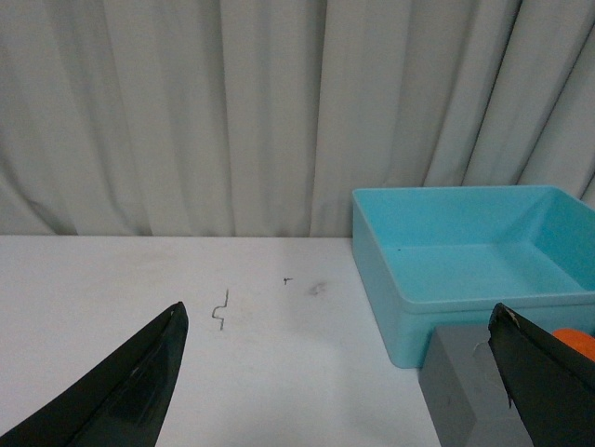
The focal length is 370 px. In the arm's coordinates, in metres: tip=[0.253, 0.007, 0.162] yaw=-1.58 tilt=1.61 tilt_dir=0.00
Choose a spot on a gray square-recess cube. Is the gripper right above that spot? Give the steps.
Gray square-recess cube: pixel (463, 391)
Going straight down, the gripper lands: below the picture
Offset right in the picture ≈ 0.125 m
Offset up in the picture ≈ 0.113 m
Picture right, in the arm's axes = (cos(yaw), sin(yaw)) = (cos(-1.58), sin(-1.58)) = (-0.009, -1.000)
Picture up, in the arm's axes = (-sin(yaw), cos(yaw)) = (1.000, -0.009)
Move = offset right · picture right + offset up · picture up = 0.125 · (-0.009, -1.000) + 0.113 · (1.000, -0.009) = (0.112, -0.126) m
New position = tip + move = (0.253, 0.007) + (0.112, -0.126) = (0.365, -0.119) m
Length of the move = √(0.112² + (-0.126)²) = 0.169 m
Lined up (within 0.02 m)? 0.169 ≥ 0.02, so no
